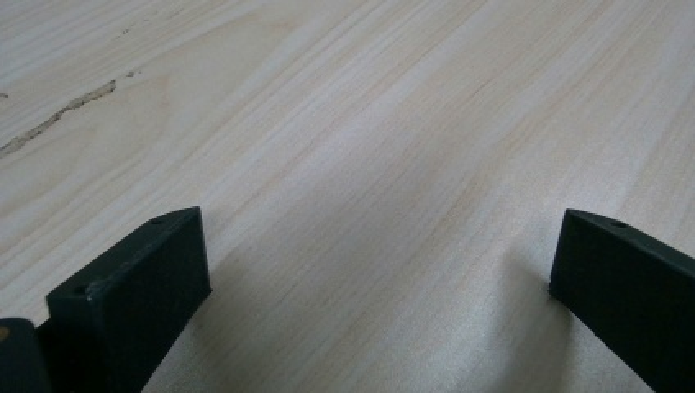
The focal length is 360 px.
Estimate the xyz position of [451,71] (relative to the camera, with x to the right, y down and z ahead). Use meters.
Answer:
(0.039, -0.047, 0.134)

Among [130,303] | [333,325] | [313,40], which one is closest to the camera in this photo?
[130,303]

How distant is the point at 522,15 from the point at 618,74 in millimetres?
44

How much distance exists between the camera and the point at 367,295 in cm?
9.7

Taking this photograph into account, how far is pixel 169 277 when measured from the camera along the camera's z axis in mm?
71

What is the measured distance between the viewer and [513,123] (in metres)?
0.12

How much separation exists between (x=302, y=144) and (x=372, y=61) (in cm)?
4.6

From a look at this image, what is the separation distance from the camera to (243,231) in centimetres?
10.5

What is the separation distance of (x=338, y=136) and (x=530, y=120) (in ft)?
0.22

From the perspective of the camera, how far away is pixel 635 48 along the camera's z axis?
5.48 inches

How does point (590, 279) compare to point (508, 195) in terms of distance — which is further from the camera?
point (508, 195)

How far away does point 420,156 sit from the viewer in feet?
0.38

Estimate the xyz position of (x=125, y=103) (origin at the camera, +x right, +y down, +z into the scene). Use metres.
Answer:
(-0.080, -0.033, 0.126)

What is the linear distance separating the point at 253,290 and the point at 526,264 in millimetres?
77

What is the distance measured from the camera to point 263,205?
0.11 m

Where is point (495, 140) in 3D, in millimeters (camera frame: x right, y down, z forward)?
(50, -19, 120)

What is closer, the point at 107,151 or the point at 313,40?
the point at 107,151

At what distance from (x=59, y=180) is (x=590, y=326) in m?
0.15

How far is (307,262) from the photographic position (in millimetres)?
101

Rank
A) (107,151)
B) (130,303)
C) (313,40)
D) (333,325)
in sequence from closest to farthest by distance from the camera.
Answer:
(130,303), (333,325), (107,151), (313,40)

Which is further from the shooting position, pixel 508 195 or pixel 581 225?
pixel 508 195

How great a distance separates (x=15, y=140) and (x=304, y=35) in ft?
0.35

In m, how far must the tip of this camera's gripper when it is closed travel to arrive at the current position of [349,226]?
0.01

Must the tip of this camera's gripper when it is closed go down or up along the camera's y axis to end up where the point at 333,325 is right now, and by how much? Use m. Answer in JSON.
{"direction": "down", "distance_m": 0.026}

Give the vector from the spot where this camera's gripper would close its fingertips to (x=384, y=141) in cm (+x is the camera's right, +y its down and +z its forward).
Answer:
(0.3, -2.6, 0.6)

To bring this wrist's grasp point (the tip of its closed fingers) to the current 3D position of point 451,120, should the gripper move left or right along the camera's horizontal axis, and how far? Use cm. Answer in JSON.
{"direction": "right", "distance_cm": 2.6}

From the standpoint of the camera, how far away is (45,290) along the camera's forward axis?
0.10 metres
